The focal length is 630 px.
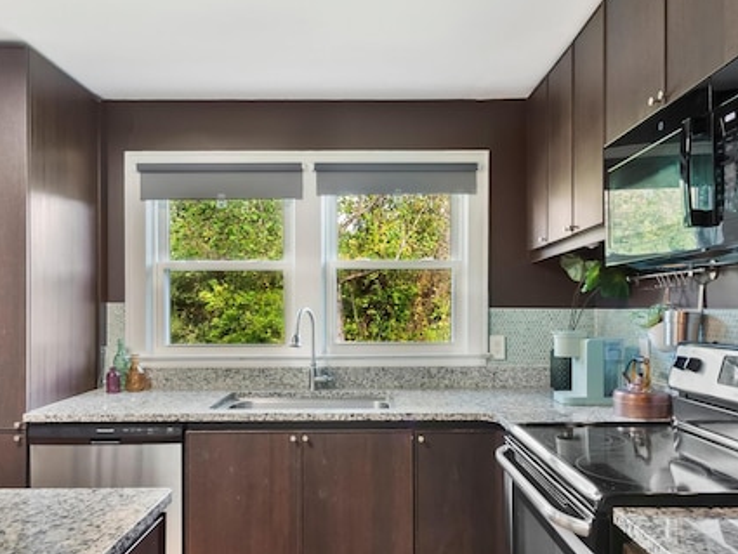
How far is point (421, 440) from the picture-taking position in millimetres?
2465

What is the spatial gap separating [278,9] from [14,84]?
1.12 m

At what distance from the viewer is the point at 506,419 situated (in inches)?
89.2

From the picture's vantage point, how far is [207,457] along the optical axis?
2.48m

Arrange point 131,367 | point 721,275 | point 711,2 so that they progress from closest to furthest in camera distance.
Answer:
point 711,2 < point 721,275 < point 131,367

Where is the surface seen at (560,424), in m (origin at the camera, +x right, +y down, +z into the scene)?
(0.63, 0.49, 2.04)

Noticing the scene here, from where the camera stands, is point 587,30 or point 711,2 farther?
point 587,30

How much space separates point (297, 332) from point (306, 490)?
86cm

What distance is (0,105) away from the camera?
2.56 metres

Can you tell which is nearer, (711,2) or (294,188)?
(711,2)

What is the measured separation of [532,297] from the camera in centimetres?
316

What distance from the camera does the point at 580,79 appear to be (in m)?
2.39

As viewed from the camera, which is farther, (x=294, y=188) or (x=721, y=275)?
(x=294, y=188)

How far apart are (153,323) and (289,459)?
1.14 metres

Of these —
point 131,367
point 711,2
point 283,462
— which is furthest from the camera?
point 131,367

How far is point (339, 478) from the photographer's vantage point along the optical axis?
247 cm

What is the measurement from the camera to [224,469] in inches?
97.3

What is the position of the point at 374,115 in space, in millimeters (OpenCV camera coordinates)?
(28, -789, 3188)

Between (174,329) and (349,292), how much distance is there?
91 cm

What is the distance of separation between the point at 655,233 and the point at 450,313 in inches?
61.2

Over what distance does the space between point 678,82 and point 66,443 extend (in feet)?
8.01

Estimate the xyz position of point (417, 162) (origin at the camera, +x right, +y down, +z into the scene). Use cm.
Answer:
(24, -55, 314)

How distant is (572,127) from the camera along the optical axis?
2.47 metres
